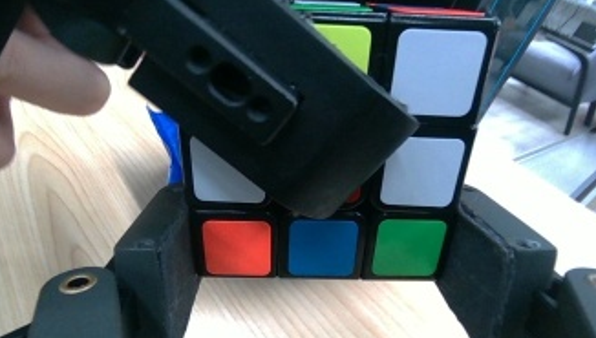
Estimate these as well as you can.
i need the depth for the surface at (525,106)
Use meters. roughly 3.145 meters
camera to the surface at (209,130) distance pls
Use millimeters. roughly 62 millimeters
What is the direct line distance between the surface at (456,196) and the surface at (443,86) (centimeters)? roughly 2.3 centimeters
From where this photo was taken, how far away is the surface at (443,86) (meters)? roughly 0.074 meters
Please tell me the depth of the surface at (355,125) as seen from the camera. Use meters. roughly 0.059 meters
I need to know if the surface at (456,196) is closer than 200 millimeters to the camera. yes
